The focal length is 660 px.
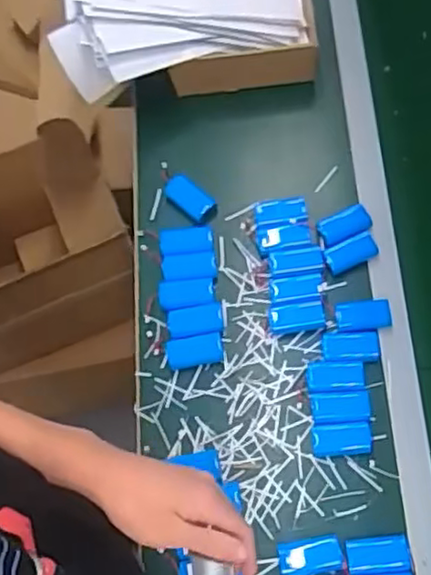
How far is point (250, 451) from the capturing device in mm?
750

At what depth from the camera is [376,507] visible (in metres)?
0.702

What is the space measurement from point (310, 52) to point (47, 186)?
51.7 cm

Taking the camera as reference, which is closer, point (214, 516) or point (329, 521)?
point (214, 516)

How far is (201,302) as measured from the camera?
82.1 cm

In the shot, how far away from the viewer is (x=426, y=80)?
932 mm

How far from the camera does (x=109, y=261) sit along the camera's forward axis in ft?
3.585

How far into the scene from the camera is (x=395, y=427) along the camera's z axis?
736mm

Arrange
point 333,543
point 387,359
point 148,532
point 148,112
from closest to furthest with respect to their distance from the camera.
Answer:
point 148,532 < point 333,543 < point 387,359 < point 148,112

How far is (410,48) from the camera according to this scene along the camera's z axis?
0.958 m

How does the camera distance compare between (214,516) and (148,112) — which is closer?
(214,516)

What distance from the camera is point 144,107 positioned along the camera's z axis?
0.953 m

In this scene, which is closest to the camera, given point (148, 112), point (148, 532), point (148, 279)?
point (148, 532)

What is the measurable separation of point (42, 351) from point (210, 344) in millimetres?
543

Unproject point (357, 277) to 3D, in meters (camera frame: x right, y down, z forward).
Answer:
(0.179, -0.011, 0.813)

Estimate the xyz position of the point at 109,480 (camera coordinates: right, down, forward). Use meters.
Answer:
(-0.079, 0.147, 0.502)

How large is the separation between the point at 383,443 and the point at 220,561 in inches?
11.96

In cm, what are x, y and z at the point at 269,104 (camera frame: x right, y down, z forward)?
(7.8, -25.2, 93.9)

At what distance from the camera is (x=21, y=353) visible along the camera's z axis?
1.212 meters

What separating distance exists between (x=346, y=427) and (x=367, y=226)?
0.851 feet

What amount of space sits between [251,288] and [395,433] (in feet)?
0.823

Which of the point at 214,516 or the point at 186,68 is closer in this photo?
the point at 214,516

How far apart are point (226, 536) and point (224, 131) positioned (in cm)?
59.3
